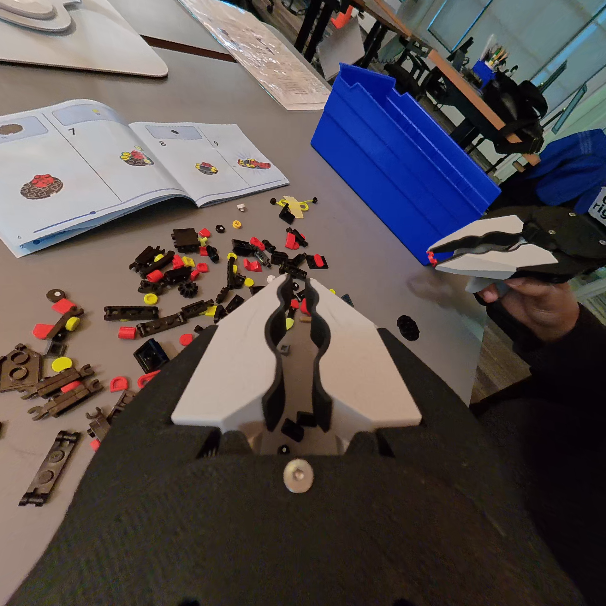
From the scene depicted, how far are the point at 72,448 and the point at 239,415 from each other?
12.1 cm

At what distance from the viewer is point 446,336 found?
334mm

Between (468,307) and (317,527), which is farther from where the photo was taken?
(468,307)

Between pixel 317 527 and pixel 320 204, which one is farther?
pixel 320 204

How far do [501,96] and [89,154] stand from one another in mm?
1709

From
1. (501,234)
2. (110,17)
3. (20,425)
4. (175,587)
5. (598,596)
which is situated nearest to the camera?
(175,587)

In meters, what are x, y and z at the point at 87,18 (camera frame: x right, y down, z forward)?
(-0.235, -0.310, 0.277)

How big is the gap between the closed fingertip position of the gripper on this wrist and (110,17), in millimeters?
418

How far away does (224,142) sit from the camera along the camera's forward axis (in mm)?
297

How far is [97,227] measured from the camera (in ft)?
0.566

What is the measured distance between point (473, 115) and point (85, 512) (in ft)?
6.024

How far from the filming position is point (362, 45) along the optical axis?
92.76 inches

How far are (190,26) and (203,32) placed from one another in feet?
0.065

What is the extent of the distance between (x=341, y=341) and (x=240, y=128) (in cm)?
35.4

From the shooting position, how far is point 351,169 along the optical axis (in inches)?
15.09

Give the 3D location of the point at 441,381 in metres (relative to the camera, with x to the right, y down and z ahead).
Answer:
(0.041, 0.023, 0.075)

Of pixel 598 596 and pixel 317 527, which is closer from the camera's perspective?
pixel 317 527

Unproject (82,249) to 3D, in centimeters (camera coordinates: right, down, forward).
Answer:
(-14.8, -3.6, 17.0)

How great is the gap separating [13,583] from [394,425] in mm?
163

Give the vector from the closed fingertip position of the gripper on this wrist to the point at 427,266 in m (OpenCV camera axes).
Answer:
(0.198, -0.043, 0.250)

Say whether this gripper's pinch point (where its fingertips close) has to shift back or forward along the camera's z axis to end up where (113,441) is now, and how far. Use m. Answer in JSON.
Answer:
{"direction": "back", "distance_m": 0.093}

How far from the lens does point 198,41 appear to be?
385mm

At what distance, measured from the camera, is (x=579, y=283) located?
3498mm

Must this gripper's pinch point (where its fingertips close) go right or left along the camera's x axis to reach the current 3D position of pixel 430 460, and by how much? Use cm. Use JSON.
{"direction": "right", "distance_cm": 2.8}

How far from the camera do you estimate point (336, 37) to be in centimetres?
241.9

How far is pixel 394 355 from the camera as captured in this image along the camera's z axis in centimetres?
8.3

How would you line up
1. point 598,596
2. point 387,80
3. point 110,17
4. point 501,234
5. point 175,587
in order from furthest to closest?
point 387,80 > point 110,17 > point 501,234 > point 598,596 > point 175,587
